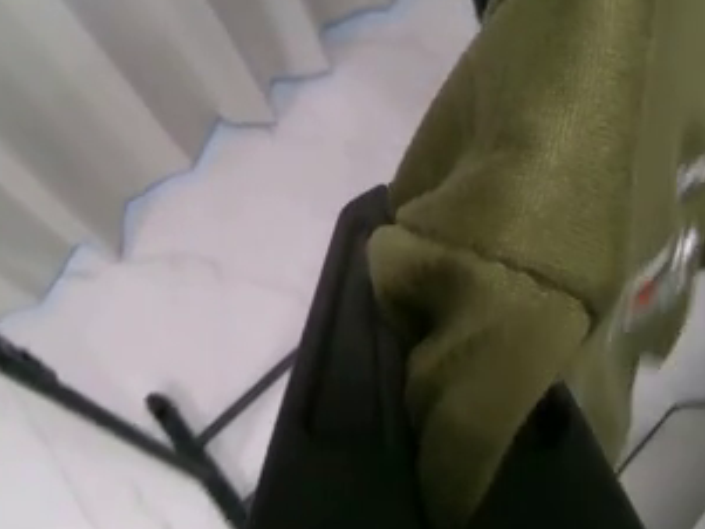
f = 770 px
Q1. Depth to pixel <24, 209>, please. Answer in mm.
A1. Its depth is about 1421mm.

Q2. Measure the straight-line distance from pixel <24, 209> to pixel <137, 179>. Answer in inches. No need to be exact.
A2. Best guess: 9in.

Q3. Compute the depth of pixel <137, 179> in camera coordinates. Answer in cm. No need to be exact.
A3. About 155cm.

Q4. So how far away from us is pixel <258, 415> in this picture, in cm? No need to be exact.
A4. Roughly 127cm.

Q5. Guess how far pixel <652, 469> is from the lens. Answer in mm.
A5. It's 864mm away.

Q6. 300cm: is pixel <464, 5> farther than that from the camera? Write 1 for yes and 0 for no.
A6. 0

